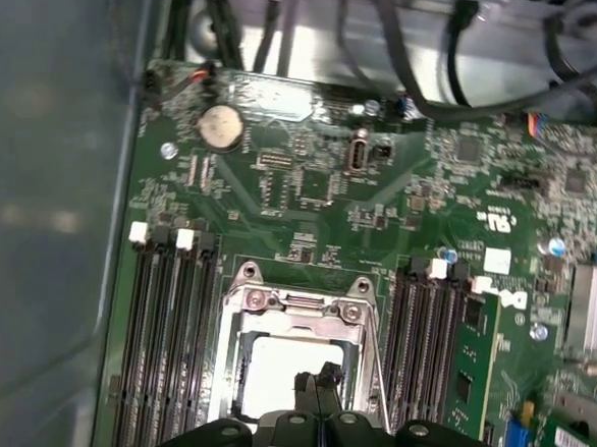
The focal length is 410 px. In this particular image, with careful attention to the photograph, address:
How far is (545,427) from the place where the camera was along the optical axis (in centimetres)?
18.4

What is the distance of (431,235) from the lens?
0.203m

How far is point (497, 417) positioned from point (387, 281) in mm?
90

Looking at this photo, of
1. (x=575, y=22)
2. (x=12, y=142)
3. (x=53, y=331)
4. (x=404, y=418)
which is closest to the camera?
(x=12, y=142)

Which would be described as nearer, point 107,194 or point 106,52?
point 106,52

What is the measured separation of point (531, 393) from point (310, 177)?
0.157 meters

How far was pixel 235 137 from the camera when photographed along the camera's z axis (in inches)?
7.46

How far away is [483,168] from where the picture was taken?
20.5 centimetres

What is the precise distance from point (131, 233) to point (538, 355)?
20.7 centimetres

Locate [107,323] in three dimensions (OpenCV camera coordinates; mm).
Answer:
(-91, 48, 189)

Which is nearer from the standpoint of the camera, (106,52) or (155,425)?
(106,52)

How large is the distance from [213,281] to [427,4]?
0.605ft

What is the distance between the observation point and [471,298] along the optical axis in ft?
0.622

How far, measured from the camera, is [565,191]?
0.208 metres

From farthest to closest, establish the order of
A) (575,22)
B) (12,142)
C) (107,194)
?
(575,22) > (107,194) > (12,142)

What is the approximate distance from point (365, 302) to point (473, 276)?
5.4cm

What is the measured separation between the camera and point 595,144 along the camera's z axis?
209mm

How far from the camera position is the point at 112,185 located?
0.593 feet

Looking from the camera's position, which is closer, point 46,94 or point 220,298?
point 46,94

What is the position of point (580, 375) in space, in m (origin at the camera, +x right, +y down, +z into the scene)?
(0.144, 0.078, 0.207)

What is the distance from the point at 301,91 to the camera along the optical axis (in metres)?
0.199

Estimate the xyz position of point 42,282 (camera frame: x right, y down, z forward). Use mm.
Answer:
(-86, 20, 132)

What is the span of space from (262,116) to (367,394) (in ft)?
0.478
